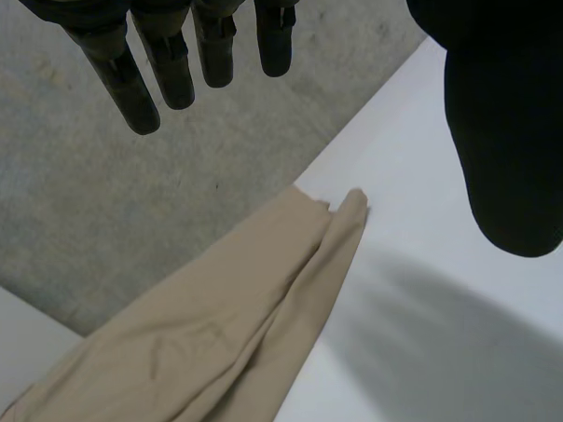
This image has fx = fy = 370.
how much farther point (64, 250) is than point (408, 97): 9 cm.
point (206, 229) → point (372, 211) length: 37 cm.
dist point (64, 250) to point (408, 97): 61 cm.
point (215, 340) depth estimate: 34 cm.
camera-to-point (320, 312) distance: 32 cm.
